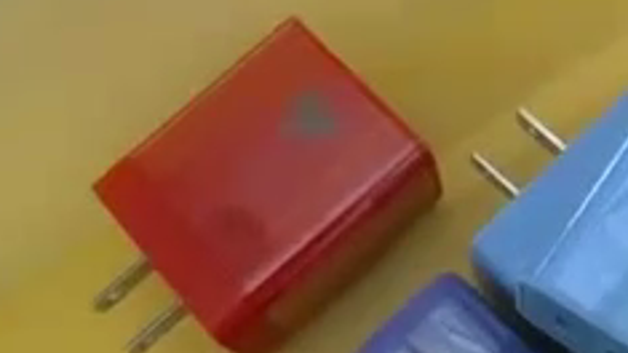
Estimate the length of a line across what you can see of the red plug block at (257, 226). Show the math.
True span ≈ 4.8 cm
Endpoints: (164, 123), (324, 300)
Span in pixels = √((324 - 164)² + (300 - 123)²) = 239 px
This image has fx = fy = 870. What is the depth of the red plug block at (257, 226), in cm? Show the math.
Distance from the camera = focal length · true span / span in pixels = 870 · 4.8 / 239 = 17.5 cm
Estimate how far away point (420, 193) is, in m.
0.17
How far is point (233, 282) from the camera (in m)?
0.16
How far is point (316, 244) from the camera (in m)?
0.16
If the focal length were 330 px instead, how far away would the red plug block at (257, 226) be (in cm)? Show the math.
Distance from the camera = focal length · true span / span in pixels = 330 · 4.8 / 239 = 6.6 cm
